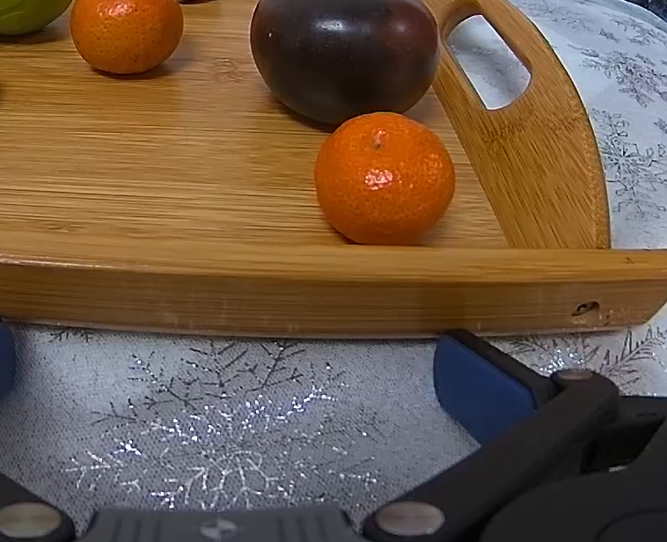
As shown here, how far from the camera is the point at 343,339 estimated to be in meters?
0.168

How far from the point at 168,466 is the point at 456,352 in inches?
2.65

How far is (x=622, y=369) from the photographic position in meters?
0.174

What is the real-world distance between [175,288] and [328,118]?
0.095 m

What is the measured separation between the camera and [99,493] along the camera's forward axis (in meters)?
0.129

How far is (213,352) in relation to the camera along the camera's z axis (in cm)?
15.9

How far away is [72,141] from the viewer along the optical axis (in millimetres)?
198

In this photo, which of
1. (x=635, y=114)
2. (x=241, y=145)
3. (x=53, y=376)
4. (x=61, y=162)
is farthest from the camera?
(x=635, y=114)

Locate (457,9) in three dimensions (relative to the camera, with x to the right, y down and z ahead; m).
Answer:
(0.060, -0.117, 0.282)

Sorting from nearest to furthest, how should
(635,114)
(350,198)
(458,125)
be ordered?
(350,198) < (458,125) < (635,114)

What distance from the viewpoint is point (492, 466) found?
2.83 inches

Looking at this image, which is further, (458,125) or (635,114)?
(635,114)

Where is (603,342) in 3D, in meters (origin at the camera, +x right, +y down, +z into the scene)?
(0.079, 0.023, 0.180)

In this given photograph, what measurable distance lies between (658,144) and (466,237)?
0.491ft

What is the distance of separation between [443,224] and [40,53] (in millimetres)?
174

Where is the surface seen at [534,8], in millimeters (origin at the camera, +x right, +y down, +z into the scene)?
(142, -171, 405)

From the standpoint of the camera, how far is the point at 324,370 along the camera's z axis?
16.1 centimetres

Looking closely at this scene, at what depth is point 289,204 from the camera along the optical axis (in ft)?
0.624

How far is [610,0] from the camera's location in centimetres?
47.6

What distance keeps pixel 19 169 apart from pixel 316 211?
0.302 ft

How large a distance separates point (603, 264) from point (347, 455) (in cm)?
8.0

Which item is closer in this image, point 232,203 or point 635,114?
point 232,203

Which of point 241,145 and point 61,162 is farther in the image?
point 241,145
